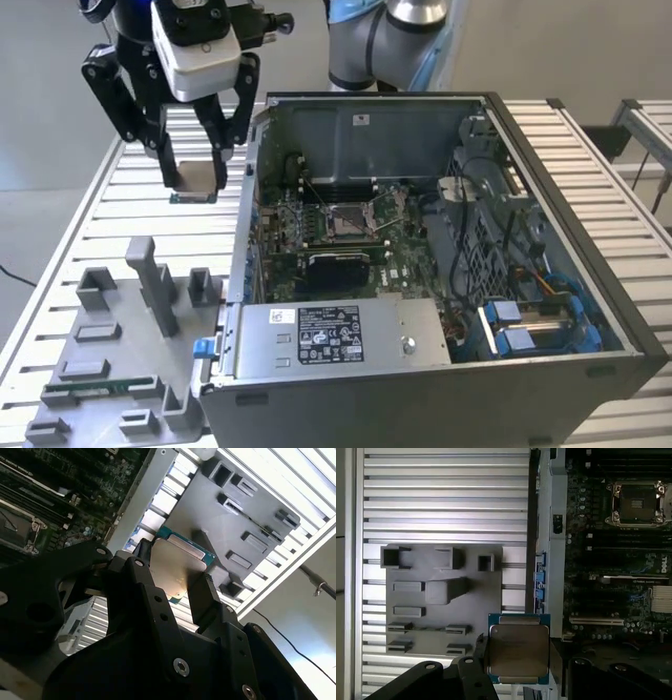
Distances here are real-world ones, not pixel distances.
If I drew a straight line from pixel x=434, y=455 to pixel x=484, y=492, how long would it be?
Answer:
About 11.8 cm
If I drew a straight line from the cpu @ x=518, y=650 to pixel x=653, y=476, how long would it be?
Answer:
About 38.4 cm
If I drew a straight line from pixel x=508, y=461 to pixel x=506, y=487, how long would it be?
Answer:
About 4.6 cm
